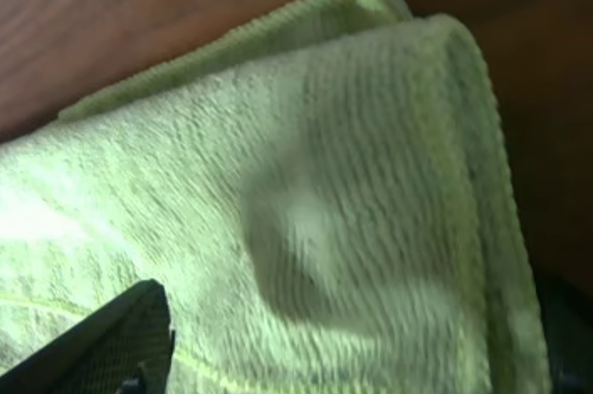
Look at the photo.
Q: what's the side-to-side gap from the fingers to the cloth seen at 274,176
A: 0.013 m left.
Q: Along the approach direction, how far is the cloth seen at 274,176 past the fingertips?
A: Approx. 0.017 m.
Q: The cloth seen at 274,176: does the gripper go up or down in its camera picture to point straight at it?
A: Up.
